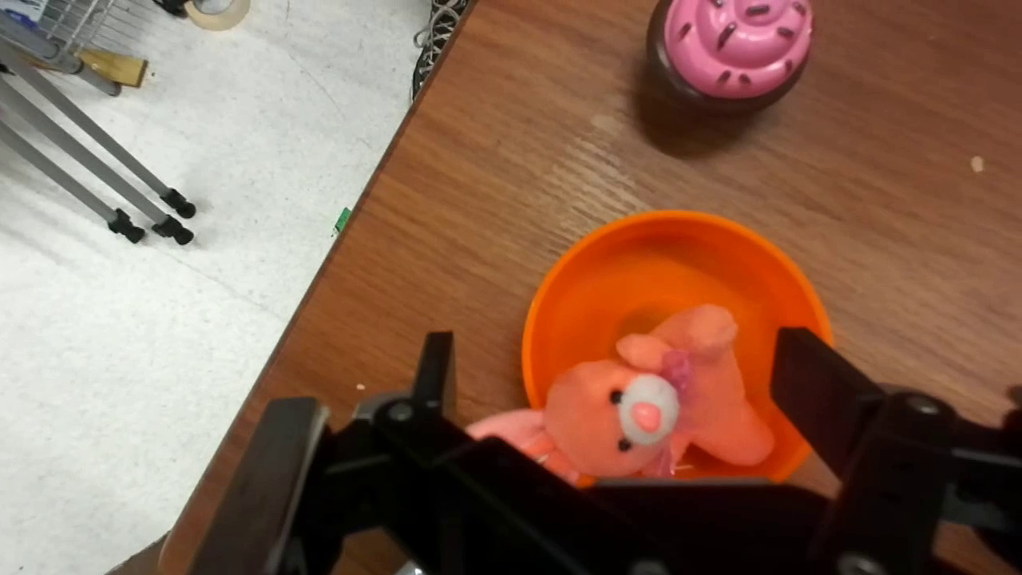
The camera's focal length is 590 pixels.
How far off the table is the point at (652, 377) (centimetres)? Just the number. 4.5
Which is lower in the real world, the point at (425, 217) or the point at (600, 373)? point at (425, 217)
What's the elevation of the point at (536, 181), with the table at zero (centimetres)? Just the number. 0.0
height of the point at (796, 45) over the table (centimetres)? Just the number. 4.2
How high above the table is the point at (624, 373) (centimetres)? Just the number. 4.2
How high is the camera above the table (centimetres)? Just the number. 20.8
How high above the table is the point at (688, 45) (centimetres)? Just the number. 4.0
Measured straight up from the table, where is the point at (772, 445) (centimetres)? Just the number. 2.2
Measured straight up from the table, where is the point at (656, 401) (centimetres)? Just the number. 4.9
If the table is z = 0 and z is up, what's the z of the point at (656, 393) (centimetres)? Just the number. 4.8
